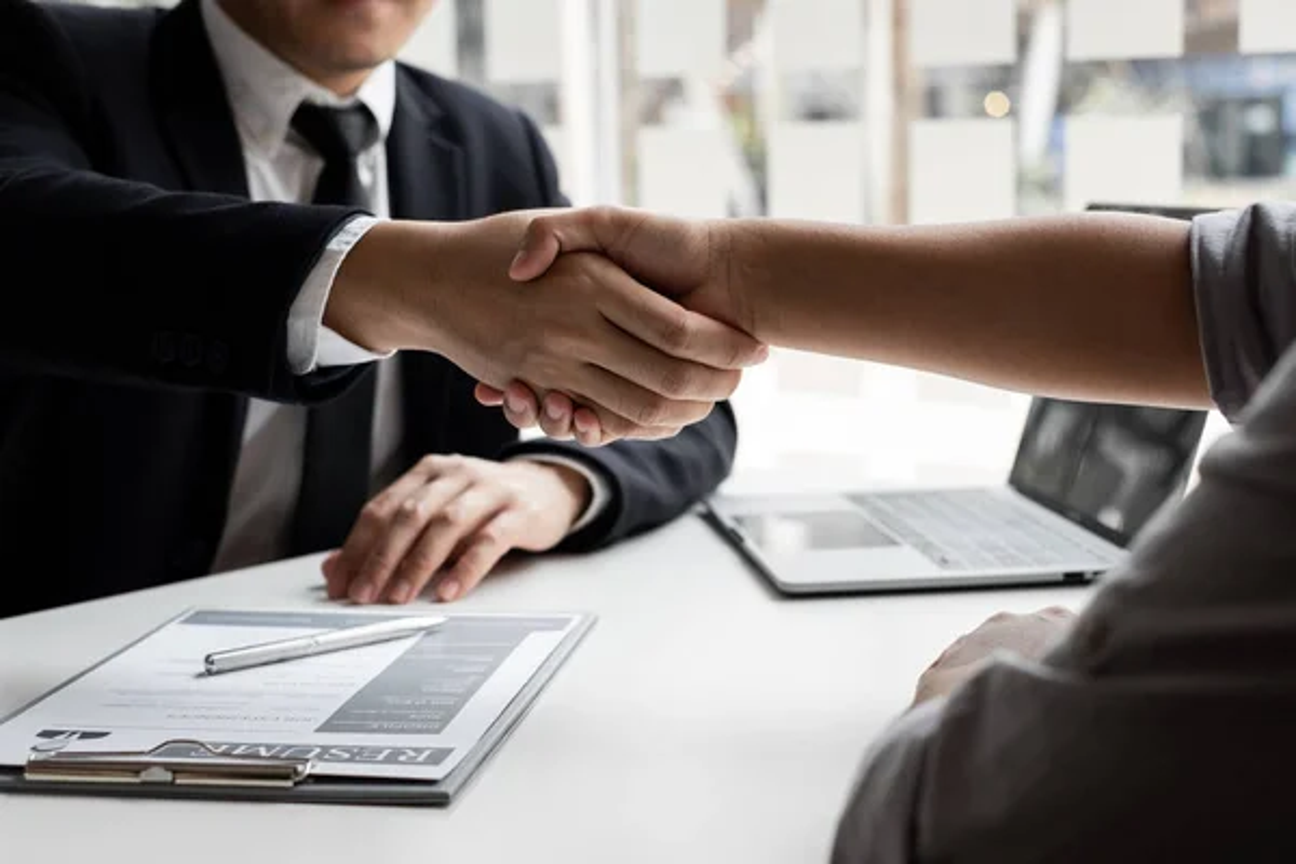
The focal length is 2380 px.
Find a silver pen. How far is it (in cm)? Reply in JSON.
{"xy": [318, 644], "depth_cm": 118.9}
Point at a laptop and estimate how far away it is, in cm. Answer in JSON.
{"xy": [981, 528], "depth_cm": 142.6}
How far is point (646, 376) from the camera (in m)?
1.35
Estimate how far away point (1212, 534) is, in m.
0.81
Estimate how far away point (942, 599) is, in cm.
129.1
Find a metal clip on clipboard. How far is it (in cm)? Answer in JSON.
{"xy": [167, 767], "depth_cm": 104.0}
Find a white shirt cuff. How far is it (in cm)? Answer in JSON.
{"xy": [314, 303], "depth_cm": 129.2}
